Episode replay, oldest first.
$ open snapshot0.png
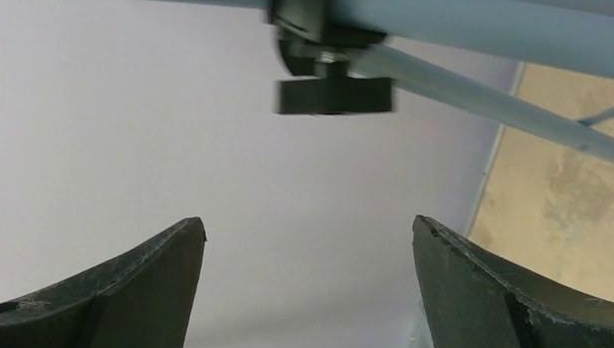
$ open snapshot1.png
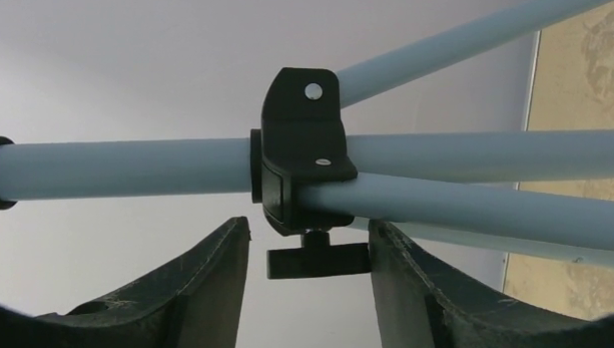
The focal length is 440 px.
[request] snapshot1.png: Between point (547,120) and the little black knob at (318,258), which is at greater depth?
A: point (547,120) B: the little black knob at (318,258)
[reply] A: point (547,120)
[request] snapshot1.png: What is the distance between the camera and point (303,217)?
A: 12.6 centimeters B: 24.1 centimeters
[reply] A: 12.6 centimeters
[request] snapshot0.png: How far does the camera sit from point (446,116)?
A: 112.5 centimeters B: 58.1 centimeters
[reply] B: 58.1 centimeters
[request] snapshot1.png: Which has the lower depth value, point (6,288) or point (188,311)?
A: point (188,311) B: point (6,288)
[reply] A: point (188,311)
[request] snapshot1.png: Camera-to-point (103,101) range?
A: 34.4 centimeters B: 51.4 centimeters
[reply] B: 51.4 centimeters
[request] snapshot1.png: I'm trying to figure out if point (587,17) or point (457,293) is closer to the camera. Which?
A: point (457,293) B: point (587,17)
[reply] A: point (457,293)
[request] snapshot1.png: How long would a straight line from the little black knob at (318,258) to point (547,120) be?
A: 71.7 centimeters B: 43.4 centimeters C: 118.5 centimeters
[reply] B: 43.4 centimeters
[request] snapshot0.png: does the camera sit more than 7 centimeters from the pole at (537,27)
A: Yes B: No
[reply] A: Yes
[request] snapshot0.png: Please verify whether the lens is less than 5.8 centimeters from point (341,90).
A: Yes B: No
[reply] B: No
